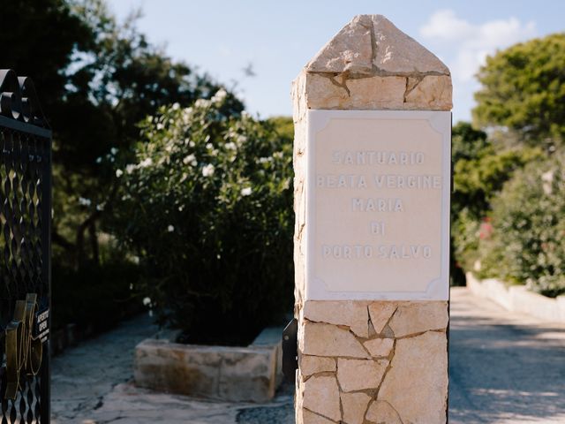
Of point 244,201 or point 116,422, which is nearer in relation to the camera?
point 116,422

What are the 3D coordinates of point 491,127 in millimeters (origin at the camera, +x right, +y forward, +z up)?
(8691, 28625, 3510)

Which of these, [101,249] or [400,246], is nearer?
[400,246]

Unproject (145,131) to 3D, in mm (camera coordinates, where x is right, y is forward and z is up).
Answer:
(-1592, 7977, 937)

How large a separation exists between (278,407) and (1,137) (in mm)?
3597

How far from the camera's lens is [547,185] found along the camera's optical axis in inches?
564

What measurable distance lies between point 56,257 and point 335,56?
42.3 ft

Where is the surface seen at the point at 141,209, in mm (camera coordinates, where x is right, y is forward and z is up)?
(-1452, 7090, 23)

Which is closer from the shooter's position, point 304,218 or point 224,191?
point 304,218

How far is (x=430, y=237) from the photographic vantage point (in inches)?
145

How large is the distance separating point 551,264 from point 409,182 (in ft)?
34.2

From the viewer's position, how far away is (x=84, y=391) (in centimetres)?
659

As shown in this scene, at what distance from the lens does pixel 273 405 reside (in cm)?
613

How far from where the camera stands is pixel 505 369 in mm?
7559

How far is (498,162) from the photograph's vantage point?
23141 millimetres

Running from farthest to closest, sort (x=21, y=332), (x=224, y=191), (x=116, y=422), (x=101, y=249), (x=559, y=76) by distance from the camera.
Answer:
(x=559, y=76)
(x=101, y=249)
(x=224, y=191)
(x=116, y=422)
(x=21, y=332)

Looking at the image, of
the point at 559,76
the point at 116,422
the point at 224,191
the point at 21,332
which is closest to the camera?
the point at 21,332

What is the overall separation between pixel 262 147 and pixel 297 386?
14.2ft

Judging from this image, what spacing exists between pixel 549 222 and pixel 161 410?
32.4 feet

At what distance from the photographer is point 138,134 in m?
13.2

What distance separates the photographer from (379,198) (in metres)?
3.64

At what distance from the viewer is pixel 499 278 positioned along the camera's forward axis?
1585cm

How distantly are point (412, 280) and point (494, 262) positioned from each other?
1329cm
